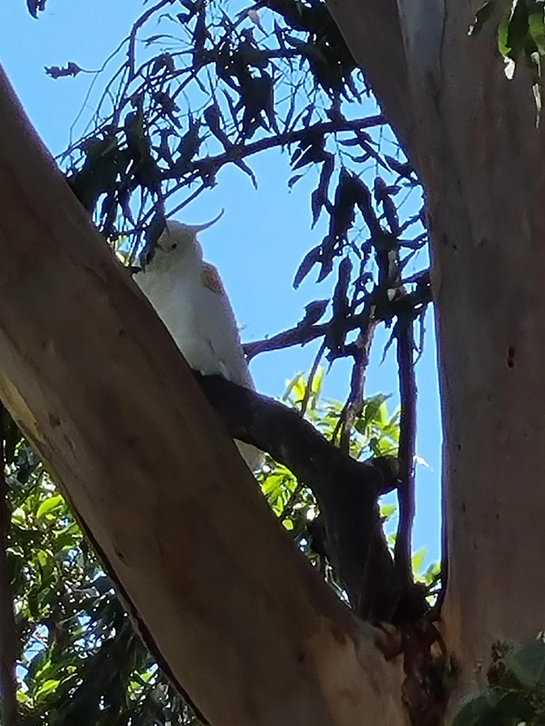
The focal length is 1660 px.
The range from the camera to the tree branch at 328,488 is 2.78m.
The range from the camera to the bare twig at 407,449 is 2.87m.
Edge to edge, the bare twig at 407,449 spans 0.02m.
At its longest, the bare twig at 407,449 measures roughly 0.46m.
